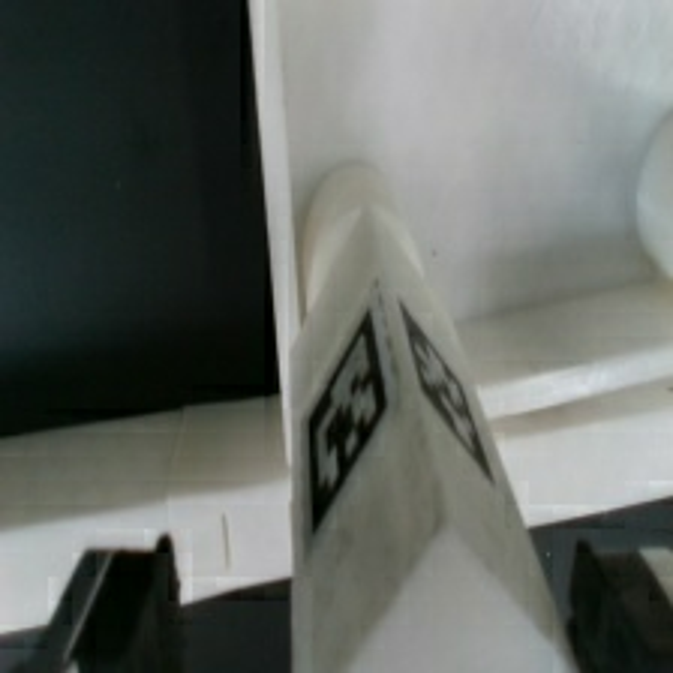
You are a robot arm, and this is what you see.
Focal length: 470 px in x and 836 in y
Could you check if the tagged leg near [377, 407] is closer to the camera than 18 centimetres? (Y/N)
Y
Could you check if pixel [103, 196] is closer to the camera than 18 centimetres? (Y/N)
Y
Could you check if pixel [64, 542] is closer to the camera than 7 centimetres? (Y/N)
N
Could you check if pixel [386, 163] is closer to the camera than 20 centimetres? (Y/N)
Y
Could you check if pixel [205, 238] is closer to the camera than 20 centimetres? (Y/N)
Y
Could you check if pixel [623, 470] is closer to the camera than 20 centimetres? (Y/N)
Y
